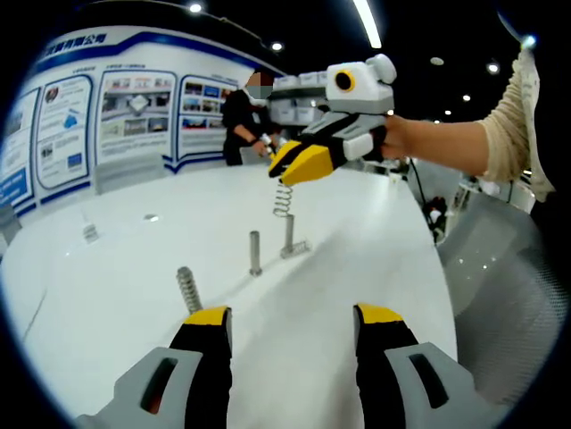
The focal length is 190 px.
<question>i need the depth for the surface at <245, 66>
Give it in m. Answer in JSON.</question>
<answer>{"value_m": 2.14}</answer>
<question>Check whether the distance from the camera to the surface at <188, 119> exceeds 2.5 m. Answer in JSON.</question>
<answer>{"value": false}</answer>
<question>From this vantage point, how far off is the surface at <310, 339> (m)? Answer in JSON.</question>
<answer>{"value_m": 0.15}</answer>
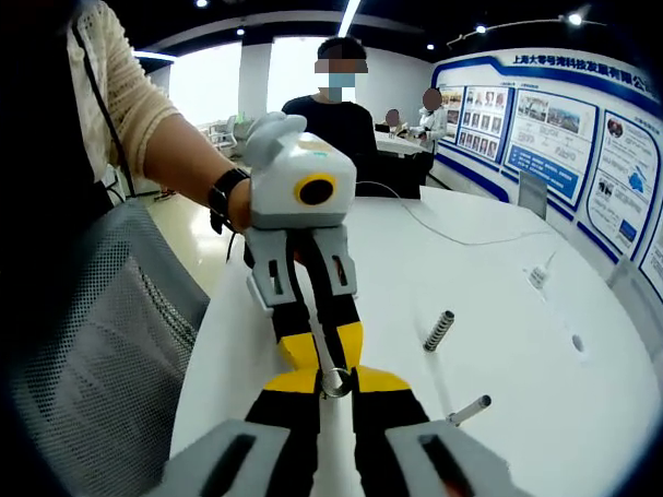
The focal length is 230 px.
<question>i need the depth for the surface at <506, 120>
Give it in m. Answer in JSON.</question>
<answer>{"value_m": 1.83}</answer>
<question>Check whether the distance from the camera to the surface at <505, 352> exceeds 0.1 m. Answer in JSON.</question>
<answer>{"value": true}</answer>
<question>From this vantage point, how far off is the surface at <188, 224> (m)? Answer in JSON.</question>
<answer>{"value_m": 1.96}</answer>
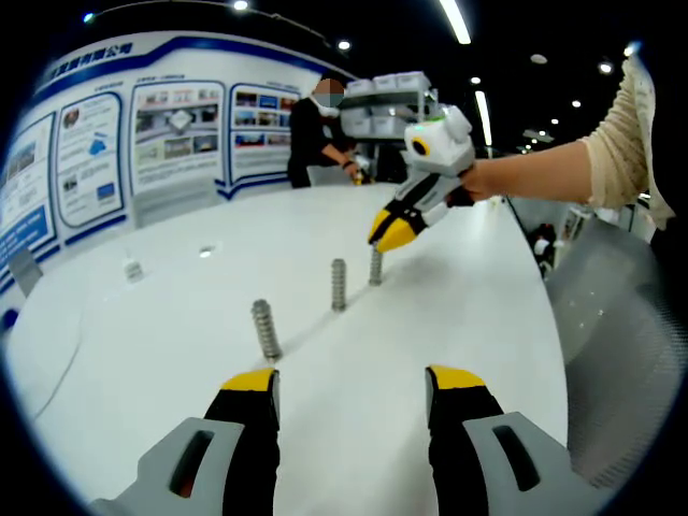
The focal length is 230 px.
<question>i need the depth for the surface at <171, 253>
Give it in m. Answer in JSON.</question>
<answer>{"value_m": 0.39}</answer>
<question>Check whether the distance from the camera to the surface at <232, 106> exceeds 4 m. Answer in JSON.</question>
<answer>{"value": false}</answer>
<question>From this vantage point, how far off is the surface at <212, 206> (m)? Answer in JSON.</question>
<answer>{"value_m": 0.88}</answer>
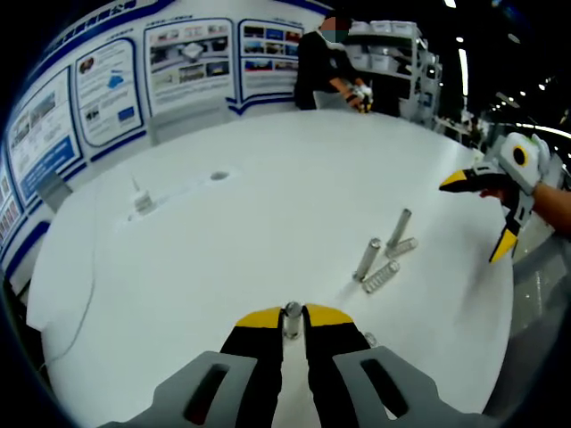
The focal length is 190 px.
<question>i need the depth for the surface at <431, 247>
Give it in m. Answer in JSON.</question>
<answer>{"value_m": 0.22}</answer>
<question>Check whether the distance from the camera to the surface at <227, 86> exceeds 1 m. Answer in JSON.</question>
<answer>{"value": true}</answer>
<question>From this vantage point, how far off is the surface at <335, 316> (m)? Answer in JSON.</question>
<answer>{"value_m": 0.08}</answer>
